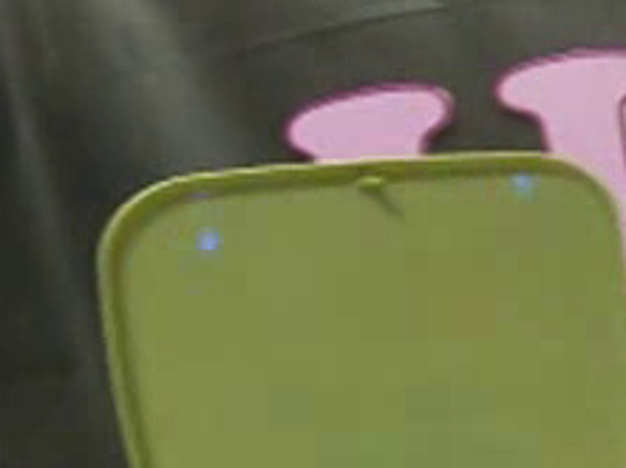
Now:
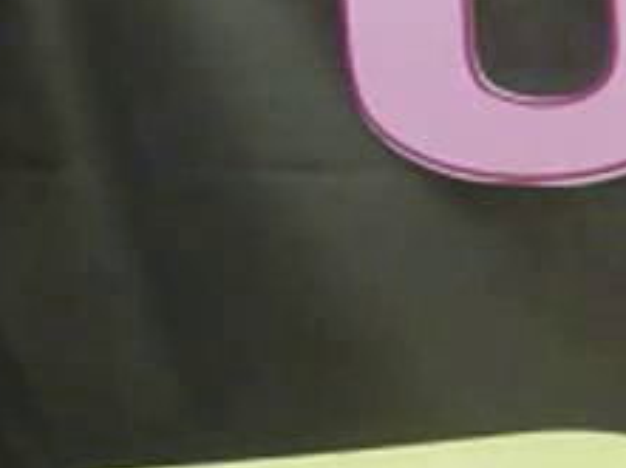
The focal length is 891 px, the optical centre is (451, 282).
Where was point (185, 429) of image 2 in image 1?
out of view
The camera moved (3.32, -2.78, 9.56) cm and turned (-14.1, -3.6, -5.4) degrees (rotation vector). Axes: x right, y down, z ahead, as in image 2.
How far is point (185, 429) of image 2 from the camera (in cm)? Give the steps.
Match in image 1: out of view, so can't triangulate
Depth ~ 83.5 cm
